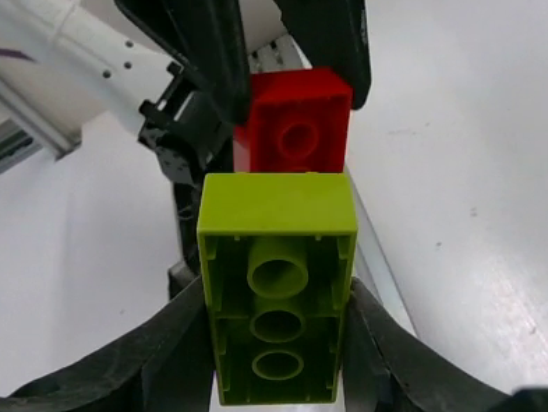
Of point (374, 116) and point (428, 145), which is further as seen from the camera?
point (374, 116)

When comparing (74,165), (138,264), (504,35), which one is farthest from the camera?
(74,165)

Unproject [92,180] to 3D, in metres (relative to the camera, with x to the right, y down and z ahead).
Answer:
(-0.245, -0.034, 0.754)

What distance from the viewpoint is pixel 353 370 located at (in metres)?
0.105

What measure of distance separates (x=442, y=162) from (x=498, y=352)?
0.608ft

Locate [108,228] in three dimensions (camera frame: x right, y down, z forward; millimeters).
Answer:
(-201, 27, 675)

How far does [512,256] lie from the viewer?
0.411 m

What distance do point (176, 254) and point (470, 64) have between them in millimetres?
363

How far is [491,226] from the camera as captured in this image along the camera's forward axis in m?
0.433

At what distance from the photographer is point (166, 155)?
49.7 centimetres

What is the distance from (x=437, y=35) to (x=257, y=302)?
54.5 cm

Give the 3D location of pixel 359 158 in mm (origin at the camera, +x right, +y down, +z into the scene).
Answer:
(85, -47, 546)

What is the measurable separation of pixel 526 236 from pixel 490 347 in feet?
0.307

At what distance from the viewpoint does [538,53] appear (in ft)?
1.680

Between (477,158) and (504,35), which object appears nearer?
(477,158)

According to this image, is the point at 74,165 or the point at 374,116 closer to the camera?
the point at 374,116

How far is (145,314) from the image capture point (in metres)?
0.561

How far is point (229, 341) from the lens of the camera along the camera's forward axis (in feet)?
0.446

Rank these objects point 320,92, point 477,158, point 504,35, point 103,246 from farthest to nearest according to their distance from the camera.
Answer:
1. point 103,246
2. point 504,35
3. point 477,158
4. point 320,92

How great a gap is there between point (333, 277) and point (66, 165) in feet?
2.492

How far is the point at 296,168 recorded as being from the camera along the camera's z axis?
0.172 m

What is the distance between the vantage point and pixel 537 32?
529 millimetres

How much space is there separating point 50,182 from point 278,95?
72.3cm
